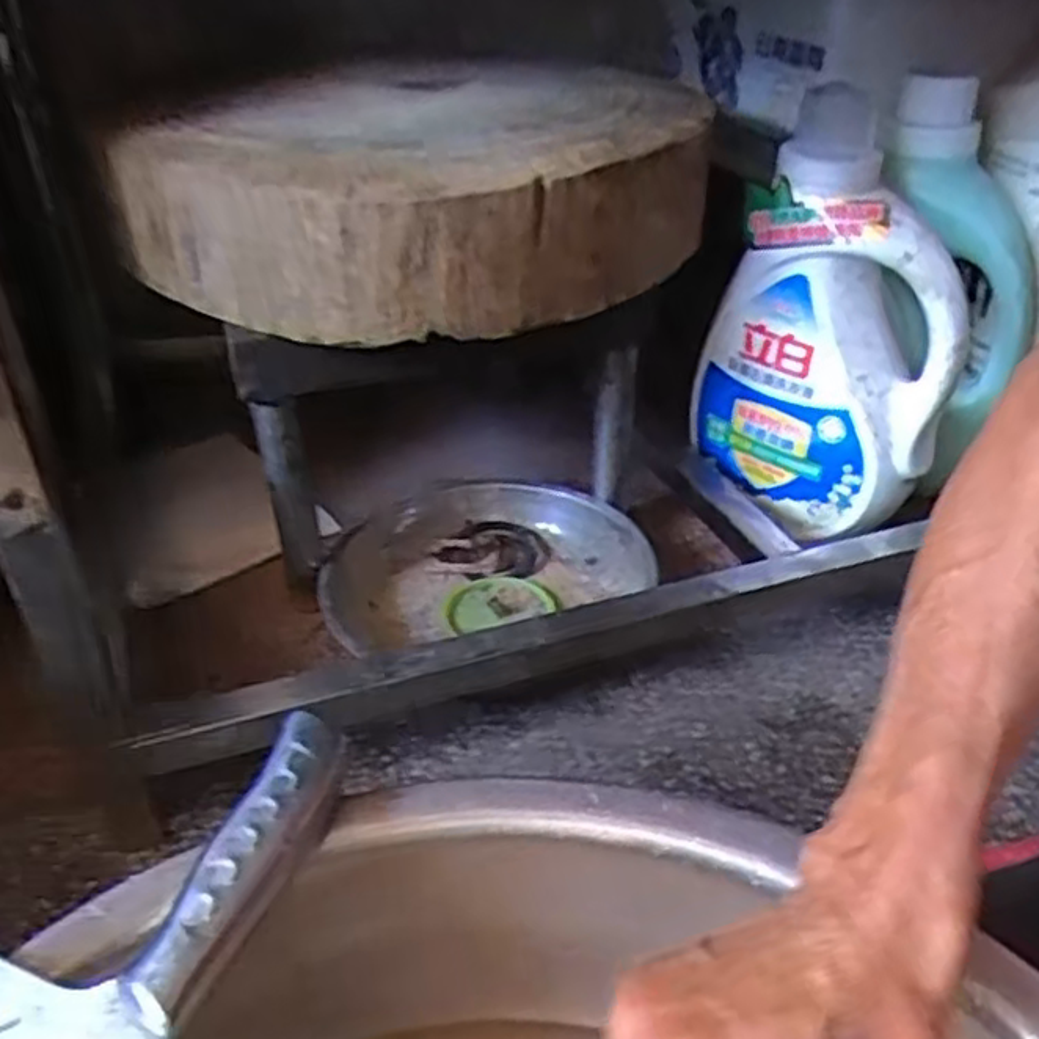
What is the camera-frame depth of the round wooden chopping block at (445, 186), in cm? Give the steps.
Edges: (109, 202), (703, 202)
Actual size parallel to the image plane ≈ 37.0 cm
Size in pixels = 703 - 109 = 594 px
Focal length ≈ 960 px
Distance from the camera = focal length × actual size / size in pixels = 960 × 37.0 / 594 = 59.8 cm
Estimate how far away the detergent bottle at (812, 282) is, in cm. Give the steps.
Edges: (867, 98), (749, 496)
Actual size parallel to the image plane ≈ 27.7 cm
Size in pixels = √((867 - 749)² + (496 - 98)²) = 415 px
Distance from the camera = focal length × actual size / size in pixels = 960 × 27.7 / 415 = 64.1 cm
